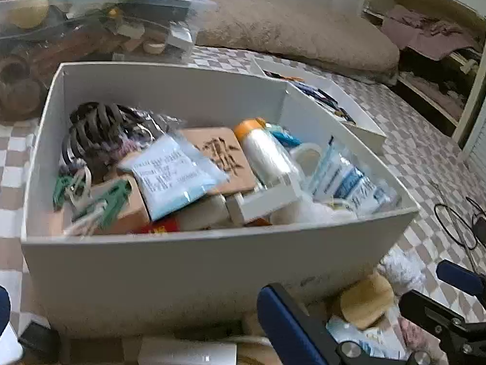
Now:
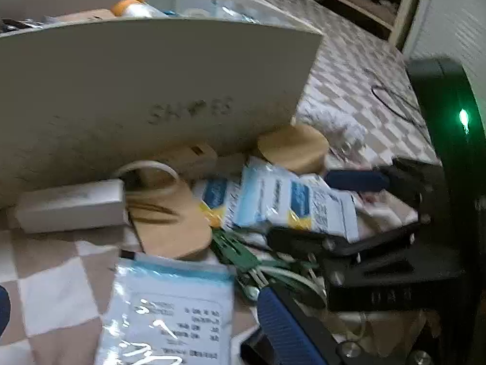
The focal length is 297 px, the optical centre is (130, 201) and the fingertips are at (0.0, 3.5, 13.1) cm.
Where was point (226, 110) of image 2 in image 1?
[326, 279]
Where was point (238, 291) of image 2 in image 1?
out of view
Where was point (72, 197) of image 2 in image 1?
[193, 355]
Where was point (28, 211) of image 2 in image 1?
[151, 359]
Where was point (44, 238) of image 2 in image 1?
out of view
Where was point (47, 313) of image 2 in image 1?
out of view
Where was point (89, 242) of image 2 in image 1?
out of view
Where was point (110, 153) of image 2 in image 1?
[227, 311]
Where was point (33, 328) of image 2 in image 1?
out of view
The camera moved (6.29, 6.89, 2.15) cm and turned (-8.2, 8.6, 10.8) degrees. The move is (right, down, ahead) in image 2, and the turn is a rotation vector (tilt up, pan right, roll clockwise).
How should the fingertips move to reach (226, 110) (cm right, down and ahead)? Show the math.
Match in image 1: (326, 279)
Lens distortion: too large to triangulate
Depth ~ 19.7 cm
Right of the camera ~ 6.8 cm
Down from the camera ~ -6.4 cm
From the fingertips = (right, down, depth) - fingertips = (6.8, -6.4, 19.7) - (0.0, 3.5, 13.1) = (6.8, -9.9, 6.6) cm
Between the fingers? no
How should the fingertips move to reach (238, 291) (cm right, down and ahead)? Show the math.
Match in image 1: out of view, so can't triangulate
Depth ~ 15.4 cm
Right of the camera ~ 6.1 cm
Down from the camera ~ 5.1 cm
From the fingertips = (right, down, depth) - fingertips = (6.1, 5.1, 15.4) - (0.0, 3.5, 13.1) = (6.1, 1.6, 2.3) cm
Between the fingers? no
